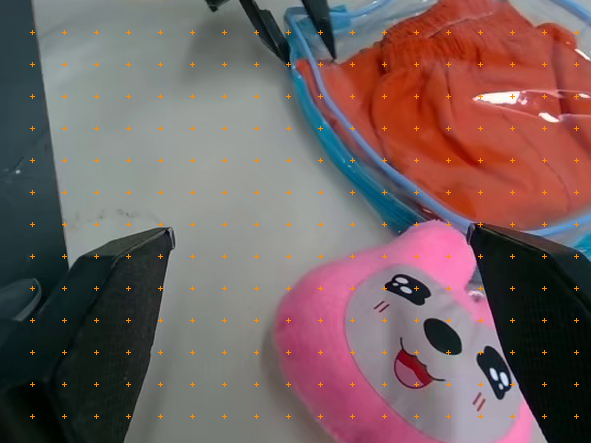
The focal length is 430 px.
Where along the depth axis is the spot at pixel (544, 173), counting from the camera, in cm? 22.4
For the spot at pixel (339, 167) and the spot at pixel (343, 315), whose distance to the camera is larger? spot at pixel (339, 167)
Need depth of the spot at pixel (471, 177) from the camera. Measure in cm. 22.2
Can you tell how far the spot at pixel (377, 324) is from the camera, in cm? 14.6
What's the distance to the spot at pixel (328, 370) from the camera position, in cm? 14.2
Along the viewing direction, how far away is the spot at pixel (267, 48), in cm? 32.9
